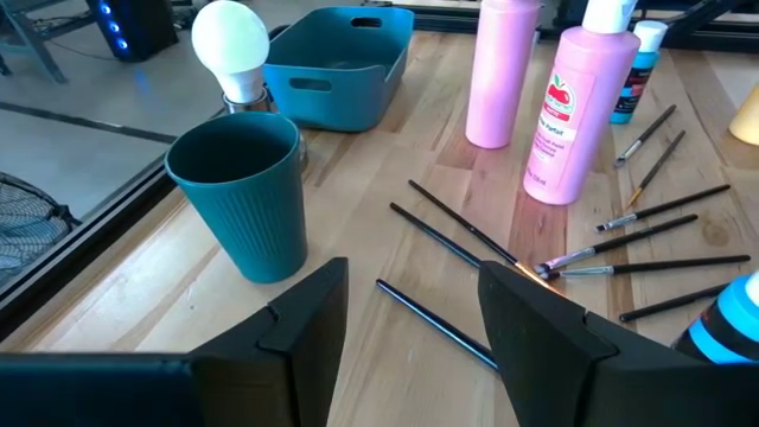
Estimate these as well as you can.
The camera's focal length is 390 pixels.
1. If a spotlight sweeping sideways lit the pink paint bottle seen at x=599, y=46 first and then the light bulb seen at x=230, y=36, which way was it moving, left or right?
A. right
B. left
B
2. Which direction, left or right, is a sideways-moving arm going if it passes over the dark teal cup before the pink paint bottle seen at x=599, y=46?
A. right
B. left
A
